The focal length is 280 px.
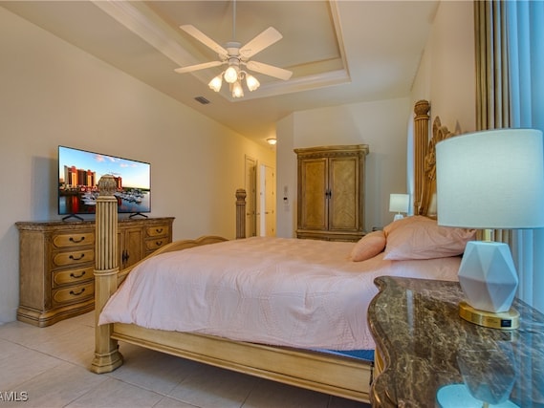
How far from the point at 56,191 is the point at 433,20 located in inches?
159

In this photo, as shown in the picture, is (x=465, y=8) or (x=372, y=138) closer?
(x=465, y=8)

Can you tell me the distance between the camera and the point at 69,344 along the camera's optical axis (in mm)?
2196

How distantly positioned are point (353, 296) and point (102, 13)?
10.3 ft

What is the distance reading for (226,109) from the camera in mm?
4996

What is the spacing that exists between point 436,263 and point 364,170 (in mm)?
3282

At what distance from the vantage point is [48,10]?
252cm

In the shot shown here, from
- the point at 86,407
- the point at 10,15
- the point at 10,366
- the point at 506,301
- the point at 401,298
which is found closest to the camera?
the point at 506,301

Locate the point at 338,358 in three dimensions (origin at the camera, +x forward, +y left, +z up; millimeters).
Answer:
(1352, -317, -736)

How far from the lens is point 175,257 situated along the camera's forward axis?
182 cm

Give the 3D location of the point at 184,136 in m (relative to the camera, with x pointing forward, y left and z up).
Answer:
(4.81, 1.50, 1.16)

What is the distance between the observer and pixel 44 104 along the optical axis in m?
2.82

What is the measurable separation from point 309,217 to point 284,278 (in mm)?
3076

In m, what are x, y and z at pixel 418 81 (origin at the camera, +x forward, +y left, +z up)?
(3.54, -1.81, 1.52)

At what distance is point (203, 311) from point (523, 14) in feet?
6.27

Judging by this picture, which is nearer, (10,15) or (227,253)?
(227,253)

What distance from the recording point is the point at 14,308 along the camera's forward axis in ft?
8.53

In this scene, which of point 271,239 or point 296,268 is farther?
point 271,239

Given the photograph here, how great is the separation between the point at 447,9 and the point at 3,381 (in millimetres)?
3904

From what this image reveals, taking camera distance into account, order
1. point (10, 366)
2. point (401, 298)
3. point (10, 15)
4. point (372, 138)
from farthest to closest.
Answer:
point (372, 138)
point (10, 15)
point (10, 366)
point (401, 298)

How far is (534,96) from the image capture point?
0.99 metres

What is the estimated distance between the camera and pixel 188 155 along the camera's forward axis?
16.1ft

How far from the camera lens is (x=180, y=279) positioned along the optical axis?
5.40 feet
